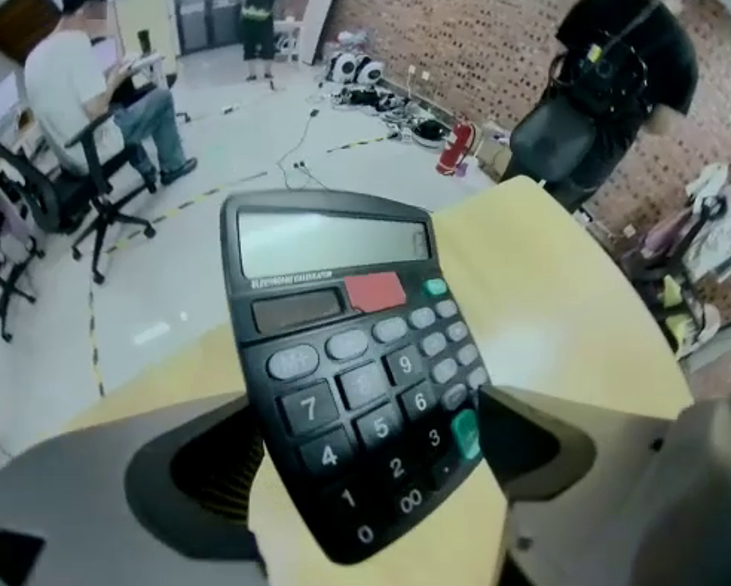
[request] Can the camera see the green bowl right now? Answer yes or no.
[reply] No.
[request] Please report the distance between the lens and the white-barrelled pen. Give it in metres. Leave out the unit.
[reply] Not in frame.
[request] Point to a red fire extinguisher, then give the depth in metres.
[reply] (452, 147), 1.33 metres
